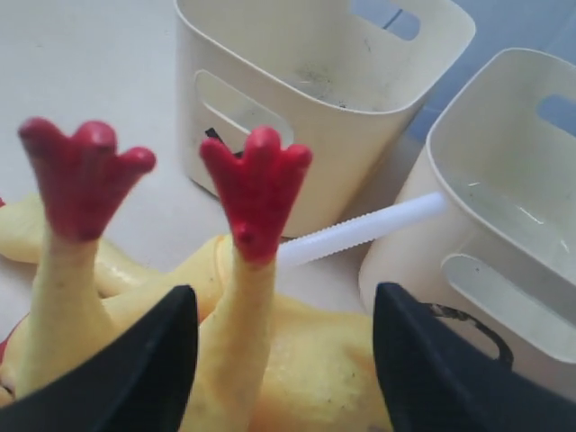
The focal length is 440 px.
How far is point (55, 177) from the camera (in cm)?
9.3
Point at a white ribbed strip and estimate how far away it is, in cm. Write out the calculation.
Position in the image: (361, 230)
Opposite edges: (357, 218), (365, 242)
Size in pixels = √((365 - 357)² + (242 - 218)²) = 25 px
Physical size ≈ 1.2 cm
Distance = focal length × physical size / size in pixels = 440 × 1.2 / 25 = 21.1 cm
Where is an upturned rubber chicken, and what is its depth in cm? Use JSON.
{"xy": [310, 369], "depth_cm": 20.9}
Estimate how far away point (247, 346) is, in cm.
15.0
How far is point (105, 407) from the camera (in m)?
0.065
